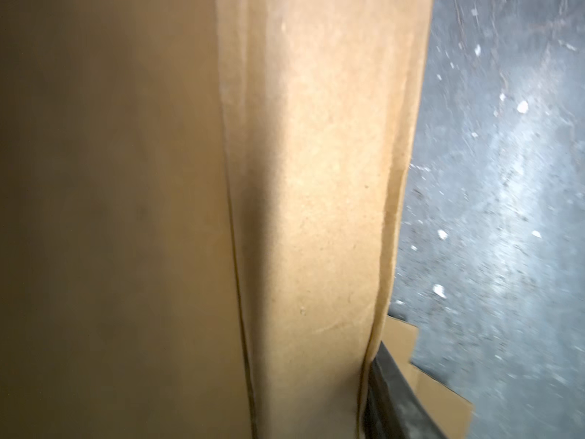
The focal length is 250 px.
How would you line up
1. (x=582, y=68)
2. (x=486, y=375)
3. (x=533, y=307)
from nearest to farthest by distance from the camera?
(x=582, y=68), (x=533, y=307), (x=486, y=375)

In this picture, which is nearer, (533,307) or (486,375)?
(533,307)

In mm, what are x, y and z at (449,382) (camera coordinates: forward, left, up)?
(243, -160, -153)

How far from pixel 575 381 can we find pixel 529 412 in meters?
0.049

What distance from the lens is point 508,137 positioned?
185 mm

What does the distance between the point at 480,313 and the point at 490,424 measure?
112 mm

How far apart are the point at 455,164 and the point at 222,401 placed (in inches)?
8.95

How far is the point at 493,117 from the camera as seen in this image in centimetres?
18.6

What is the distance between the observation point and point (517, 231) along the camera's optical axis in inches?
7.73

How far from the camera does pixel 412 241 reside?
0.227m

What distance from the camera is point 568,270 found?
190 millimetres

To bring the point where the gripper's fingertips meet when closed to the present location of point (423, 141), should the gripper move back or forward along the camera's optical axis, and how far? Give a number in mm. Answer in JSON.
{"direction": "forward", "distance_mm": 111}

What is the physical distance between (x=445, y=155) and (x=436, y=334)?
0.534 ft

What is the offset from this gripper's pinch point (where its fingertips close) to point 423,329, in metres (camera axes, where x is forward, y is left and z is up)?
(0.145, -0.125, -0.056)

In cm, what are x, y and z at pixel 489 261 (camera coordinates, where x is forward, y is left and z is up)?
(20.9, -17.7, -3.5)

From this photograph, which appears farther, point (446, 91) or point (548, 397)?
point (548, 397)

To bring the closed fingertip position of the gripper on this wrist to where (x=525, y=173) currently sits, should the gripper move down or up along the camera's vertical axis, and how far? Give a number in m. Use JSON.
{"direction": "up", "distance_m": 0.082}

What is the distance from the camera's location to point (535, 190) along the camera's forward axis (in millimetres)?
186

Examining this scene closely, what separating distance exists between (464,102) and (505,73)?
33 mm

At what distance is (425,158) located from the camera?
0.209m

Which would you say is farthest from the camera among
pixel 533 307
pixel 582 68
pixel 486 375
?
pixel 486 375

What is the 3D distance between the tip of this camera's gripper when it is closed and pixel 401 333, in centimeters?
19.4

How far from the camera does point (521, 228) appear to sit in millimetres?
195

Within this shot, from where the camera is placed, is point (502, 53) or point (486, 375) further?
point (486, 375)

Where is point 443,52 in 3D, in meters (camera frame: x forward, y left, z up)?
(0.189, -0.126, 0.130)

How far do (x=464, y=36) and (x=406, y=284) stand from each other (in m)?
0.208

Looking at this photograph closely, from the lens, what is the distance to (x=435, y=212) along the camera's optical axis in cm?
21.5
